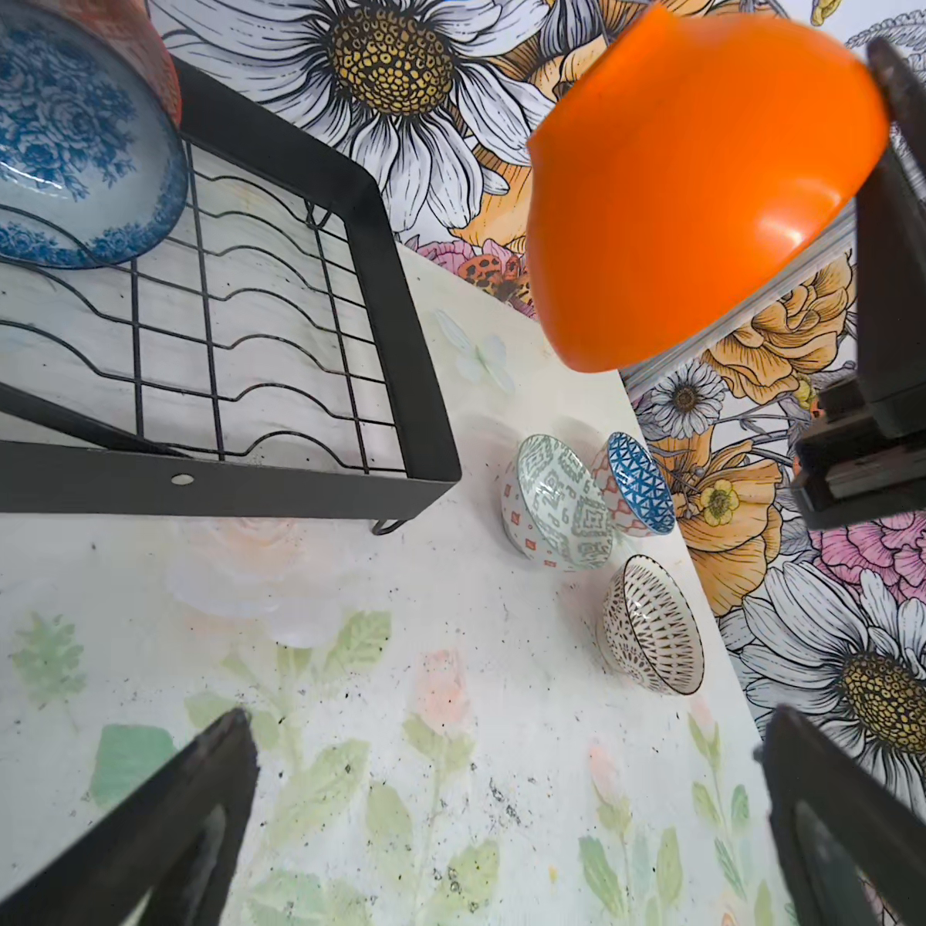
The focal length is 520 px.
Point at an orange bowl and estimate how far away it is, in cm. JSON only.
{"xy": [703, 152], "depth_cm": 12.0}
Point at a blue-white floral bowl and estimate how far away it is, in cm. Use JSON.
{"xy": [45, 159], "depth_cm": 27.6}
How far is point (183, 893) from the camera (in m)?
0.08
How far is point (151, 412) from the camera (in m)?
0.27
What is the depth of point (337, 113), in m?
0.46
